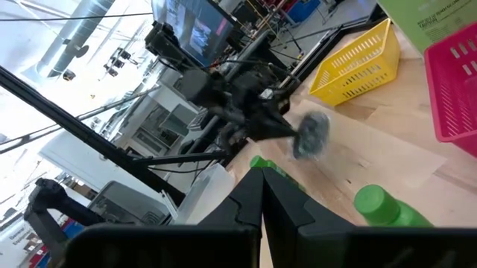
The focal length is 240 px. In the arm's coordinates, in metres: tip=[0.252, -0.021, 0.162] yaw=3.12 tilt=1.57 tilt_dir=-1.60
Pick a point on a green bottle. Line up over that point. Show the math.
Green bottle: pixel (386, 212)
Where the gripper would land: below the image
Offset right in the image ~ 0.023 m
Offset up in the image ~ 0.030 m
Image right, in the arm's axes = (cos(yaw), sin(yaw)) = (cos(3.12), sin(3.12)) = (-1.000, 0.022)
Image up, in the arm's axes = (-sin(yaw), cos(yaw)) = (-0.022, -1.000)
Move = offset right * image right + offset up * image up = 0.023 * (-1.000, 0.022) + 0.030 * (-0.022, -1.000) = (-0.024, -0.029) m
New position = tip + move = (0.252, -0.021) + (-0.024, -0.029) = (0.228, -0.050) m
Length of the move = sqrt((-0.024)**2 + (-0.029)**2) = 0.038 m
Lined up to begin with (within 0.02 m)? 0.038 >= 0.02, so no
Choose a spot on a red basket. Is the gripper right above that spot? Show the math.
Red basket: pixel (451, 56)
Where the gripper would land: below the image
Offset right in the image ~ 0.186 m
Offset up in the image ~ 0.187 m
Image right, in the arm's axes = (cos(yaw), sin(yaw)) = (cos(3.12), sin(3.12)) = (-1.000, 0.022)
Image up, in the arm's axes = (-sin(yaw), cos(yaw)) = (-0.022, -1.000)
Move = offset right * image right + offset up * image up = 0.186 * (-1.000, 0.022) + 0.187 * (-0.022, -1.000) = (-0.190, -0.183) m
New position = tip + move = (0.252, -0.021) + (-0.190, -0.183) = (0.062, -0.204) m
Length of the move = sqrt((-0.190)**2 + (-0.183)**2) = 0.264 m
Lined up (within 0.02 m)? 0.264 >= 0.02, so no
